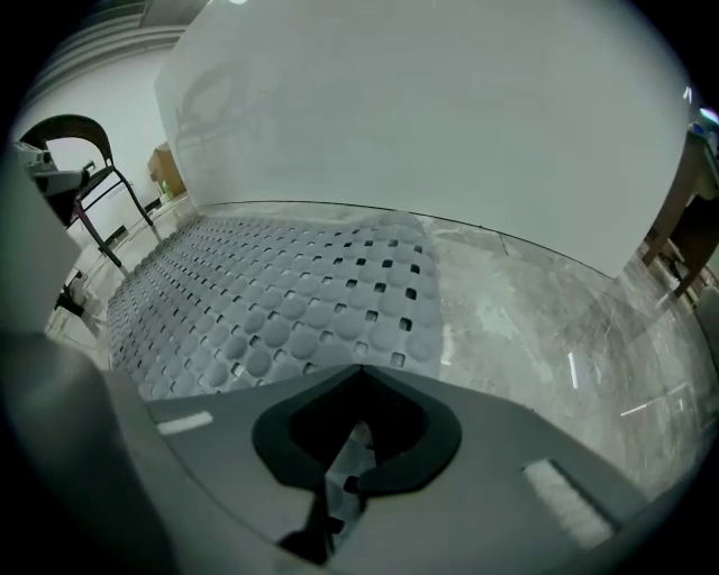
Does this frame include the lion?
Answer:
no
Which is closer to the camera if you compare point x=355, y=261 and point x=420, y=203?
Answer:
point x=355, y=261
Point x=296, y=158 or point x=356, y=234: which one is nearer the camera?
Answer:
point x=356, y=234
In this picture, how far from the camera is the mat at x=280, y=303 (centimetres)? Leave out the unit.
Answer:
14.2
